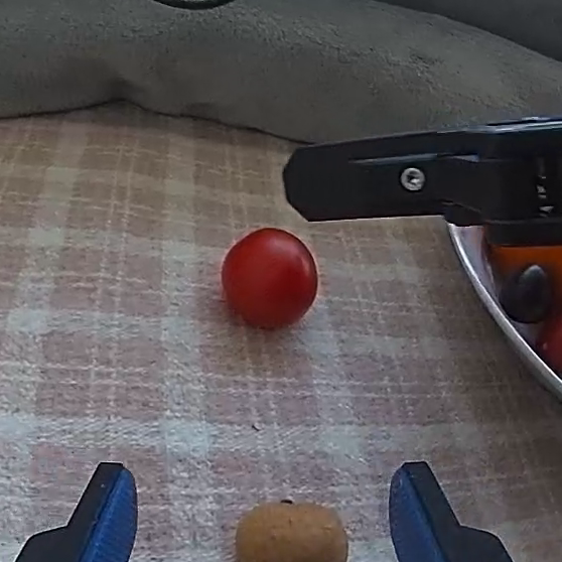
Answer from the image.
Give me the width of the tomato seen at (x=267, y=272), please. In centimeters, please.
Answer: About 3 cm.
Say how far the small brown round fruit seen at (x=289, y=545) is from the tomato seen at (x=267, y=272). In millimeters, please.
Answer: About 92 mm.
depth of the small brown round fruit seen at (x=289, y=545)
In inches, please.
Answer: About 5 in.
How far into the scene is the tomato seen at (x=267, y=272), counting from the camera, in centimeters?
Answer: About 20 cm.
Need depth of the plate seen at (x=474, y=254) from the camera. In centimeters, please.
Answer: About 23 cm.
